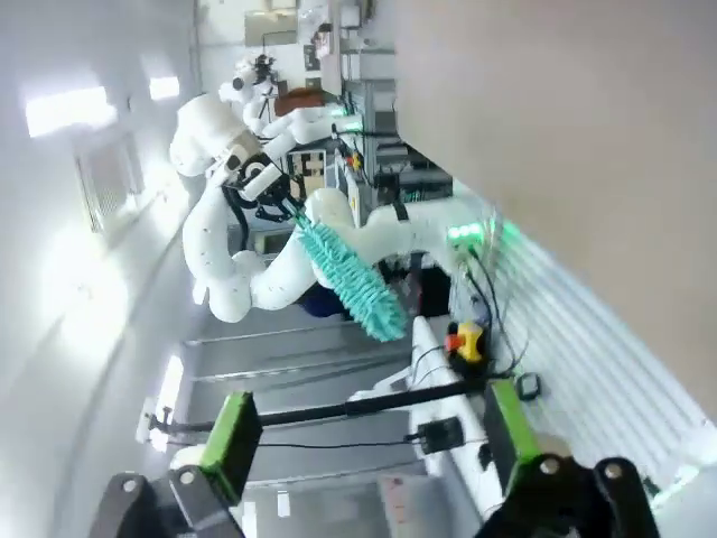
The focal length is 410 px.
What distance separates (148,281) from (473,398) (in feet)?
10.01

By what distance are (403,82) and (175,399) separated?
3206 mm

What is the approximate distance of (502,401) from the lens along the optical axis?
0.12 m

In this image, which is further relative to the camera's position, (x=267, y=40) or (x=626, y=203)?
(x=267, y=40)

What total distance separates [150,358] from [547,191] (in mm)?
3285

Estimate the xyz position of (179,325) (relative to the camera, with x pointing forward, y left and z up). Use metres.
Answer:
(3.742, 1.781, -0.480)

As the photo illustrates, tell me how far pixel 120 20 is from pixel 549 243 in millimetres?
3760

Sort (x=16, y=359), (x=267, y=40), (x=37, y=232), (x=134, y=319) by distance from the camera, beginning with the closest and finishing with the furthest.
(x=16, y=359)
(x=37, y=232)
(x=134, y=319)
(x=267, y=40)

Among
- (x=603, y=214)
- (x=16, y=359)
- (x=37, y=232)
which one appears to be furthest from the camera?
(x=37, y=232)

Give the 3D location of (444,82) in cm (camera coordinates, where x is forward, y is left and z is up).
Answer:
(65.1, -15.1, 34.5)

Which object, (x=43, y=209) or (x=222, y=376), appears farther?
(x=222, y=376)

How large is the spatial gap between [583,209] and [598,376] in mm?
322

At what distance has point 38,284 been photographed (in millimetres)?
1673

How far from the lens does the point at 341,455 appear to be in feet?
10.07

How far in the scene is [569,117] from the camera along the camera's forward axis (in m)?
0.35

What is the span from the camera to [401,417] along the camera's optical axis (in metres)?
3.43

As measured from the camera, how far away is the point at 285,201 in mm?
815

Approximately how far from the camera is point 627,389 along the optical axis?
0.47m

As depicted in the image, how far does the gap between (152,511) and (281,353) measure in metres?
4.16

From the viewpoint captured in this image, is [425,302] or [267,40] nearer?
[425,302]

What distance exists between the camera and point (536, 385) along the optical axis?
2.370 feet

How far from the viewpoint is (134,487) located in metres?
0.09

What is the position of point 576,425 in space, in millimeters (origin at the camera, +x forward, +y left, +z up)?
(597, -374, -255)
